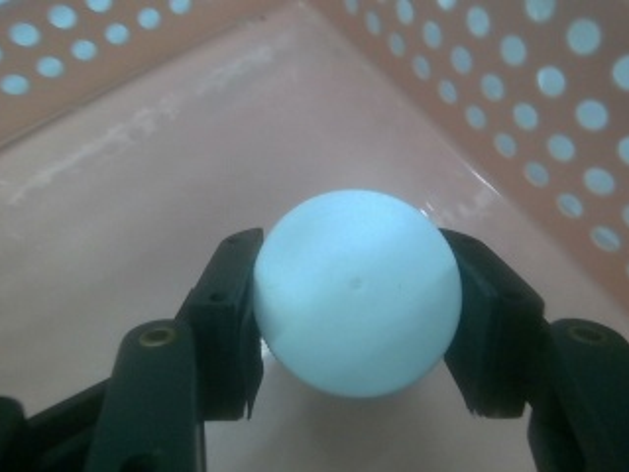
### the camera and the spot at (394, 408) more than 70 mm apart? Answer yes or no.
yes

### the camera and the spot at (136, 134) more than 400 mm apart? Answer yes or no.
no

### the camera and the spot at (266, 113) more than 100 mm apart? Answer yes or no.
yes

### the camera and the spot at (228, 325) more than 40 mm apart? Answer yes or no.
yes

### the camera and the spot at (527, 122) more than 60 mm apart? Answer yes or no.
yes

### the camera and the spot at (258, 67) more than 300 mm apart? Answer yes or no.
no

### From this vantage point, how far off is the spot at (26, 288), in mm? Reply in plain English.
Maybe 156 mm.

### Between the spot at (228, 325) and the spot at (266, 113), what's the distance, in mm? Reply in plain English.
The distance is about 135 mm.

